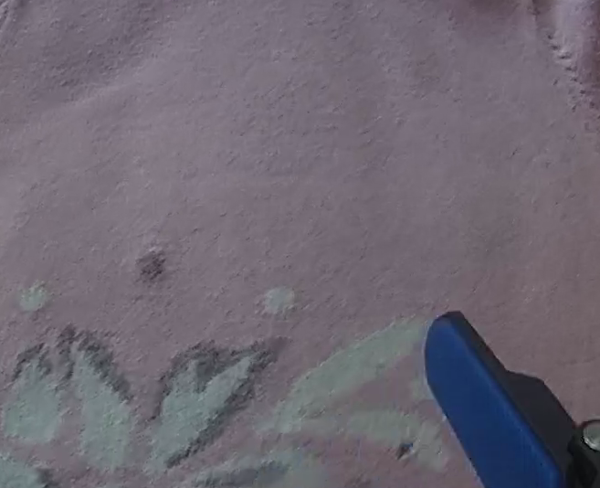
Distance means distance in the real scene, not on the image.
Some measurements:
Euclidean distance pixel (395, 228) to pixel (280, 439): 105 mm
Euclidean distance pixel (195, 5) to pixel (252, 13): 32 mm
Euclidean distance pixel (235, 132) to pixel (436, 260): 111 mm
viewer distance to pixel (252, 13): 284 mm
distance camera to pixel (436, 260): 250 mm
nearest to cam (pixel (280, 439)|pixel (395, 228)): pixel (280, 439)
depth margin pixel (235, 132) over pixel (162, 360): 43 mm
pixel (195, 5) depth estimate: 285 mm
